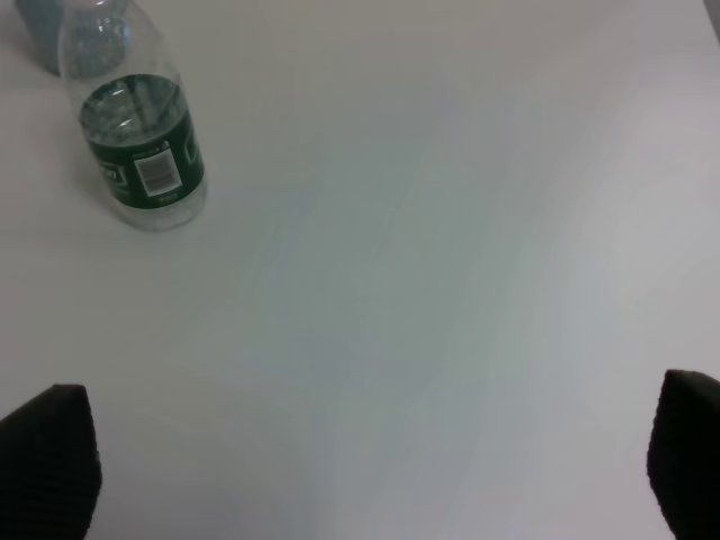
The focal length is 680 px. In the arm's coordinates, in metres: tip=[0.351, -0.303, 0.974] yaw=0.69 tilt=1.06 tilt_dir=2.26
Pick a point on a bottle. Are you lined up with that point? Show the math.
Bottle: pixel (141, 140)
Going straight down, the gripper lands: below the image
Gap right in the image ≈ -0.114 m
Gap up in the image ≈ 0.219 m
Image right, in the arm's axes = (cos(yaw), sin(yaw)) = (cos(0.69), sin(0.69)) = (0.771, 0.637)
Image up, in the arm's axes = (-sin(yaw), cos(yaw)) = (-0.637, 0.771)
Move = gap right × image right + gap up × image up = -0.114 × (0.771, 0.637) + 0.219 × (-0.637, 0.771) = (-0.227, 0.096) m
Goal = tip + move = (0.351, -0.303) + (-0.227, 0.096) = (0.124, -0.207) m
Length of the move = √((-0.227)² + 0.096²) = 0.246 m
Lined up (within 0.02 m)? 0.246 ≥ 0.02, so no
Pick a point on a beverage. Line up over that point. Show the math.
Beverage: pixel (147, 213)
Going straight down, the gripper lands: below the image
Gap right in the image ≈ -0.124 m
Gap up in the image ≈ 0.219 m
Image right, in the arm's axes = (cos(yaw), sin(yaw)) = (cos(0.69), sin(0.69)) = (0.771, 0.637)
Image up, in the arm's axes = (-sin(yaw), cos(yaw)) = (-0.637, 0.771)
Move = gap right × image right + gap up × image up = -0.124 × (0.771, 0.637) + 0.219 × (-0.637, 0.771) = (-0.235, 0.090) m
Goal = tip + move = (0.351, -0.303) + (-0.235, 0.090) = (0.116, -0.213) m
Length of the move = √((-0.235)² + 0.090²) = 0.252 m
Lined up to begin with (within 0.02 m)? 0.252 ≥ 0.02, so no
